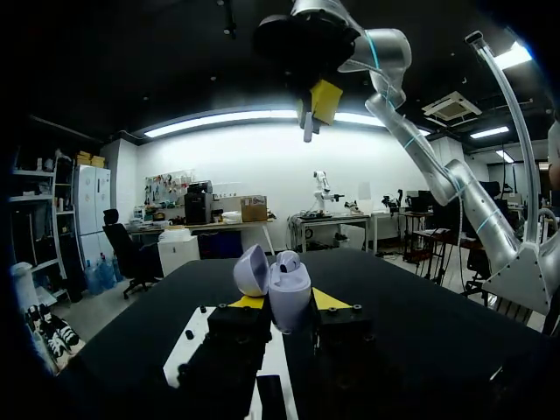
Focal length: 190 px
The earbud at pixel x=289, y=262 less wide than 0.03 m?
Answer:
Yes.
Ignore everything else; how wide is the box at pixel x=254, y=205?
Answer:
0.33 m.
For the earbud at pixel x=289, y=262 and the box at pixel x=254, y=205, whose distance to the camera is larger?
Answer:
The box.
